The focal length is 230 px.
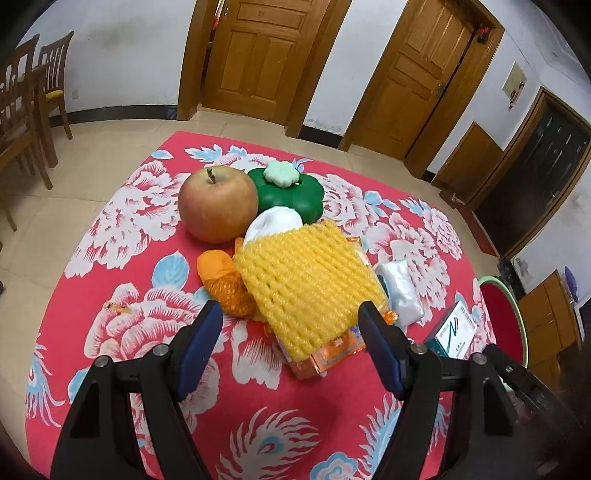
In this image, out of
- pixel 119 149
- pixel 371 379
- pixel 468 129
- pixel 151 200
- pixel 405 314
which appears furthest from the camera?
pixel 468 129

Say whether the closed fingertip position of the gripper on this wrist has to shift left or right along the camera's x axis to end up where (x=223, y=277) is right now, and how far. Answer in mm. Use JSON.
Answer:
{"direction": "left", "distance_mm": 48}

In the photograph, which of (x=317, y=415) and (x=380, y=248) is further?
(x=380, y=248)

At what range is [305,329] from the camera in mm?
118

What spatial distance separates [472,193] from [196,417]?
314.3cm

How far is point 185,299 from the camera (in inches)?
6.32

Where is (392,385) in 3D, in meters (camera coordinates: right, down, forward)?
(0.036, 0.051, 0.065)

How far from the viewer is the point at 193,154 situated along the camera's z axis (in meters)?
0.283

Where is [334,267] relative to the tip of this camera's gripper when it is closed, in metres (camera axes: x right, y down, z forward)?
(0.027, -0.019, 0.016)

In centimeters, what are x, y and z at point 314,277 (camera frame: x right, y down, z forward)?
(1.3, 2.1, 13.9)

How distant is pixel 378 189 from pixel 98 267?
40.2 cm

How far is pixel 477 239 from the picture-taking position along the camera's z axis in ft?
5.654

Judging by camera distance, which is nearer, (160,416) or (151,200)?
(160,416)

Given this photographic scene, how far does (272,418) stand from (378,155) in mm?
2310

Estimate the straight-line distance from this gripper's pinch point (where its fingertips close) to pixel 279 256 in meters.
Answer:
0.031

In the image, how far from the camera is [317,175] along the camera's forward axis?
32.9cm

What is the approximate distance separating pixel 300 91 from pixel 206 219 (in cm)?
170.9

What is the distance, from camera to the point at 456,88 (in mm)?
1317

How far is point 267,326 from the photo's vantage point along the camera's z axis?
0.167m

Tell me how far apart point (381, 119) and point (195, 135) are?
79.59 inches

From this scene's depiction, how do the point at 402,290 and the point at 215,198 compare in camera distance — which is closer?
the point at 215,198

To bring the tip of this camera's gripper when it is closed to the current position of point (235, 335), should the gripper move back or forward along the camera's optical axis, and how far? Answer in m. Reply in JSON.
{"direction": "forward", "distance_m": 0.025}

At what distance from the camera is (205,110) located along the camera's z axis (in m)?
1.631

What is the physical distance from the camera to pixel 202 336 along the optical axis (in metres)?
0.087

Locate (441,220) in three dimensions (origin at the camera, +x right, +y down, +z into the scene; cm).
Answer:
(29.8, -4.7, 38.3)

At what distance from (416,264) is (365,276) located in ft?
0.563

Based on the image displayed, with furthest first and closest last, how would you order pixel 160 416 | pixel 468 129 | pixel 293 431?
pixel 468 129, pixel 293 431, pixel 160 416
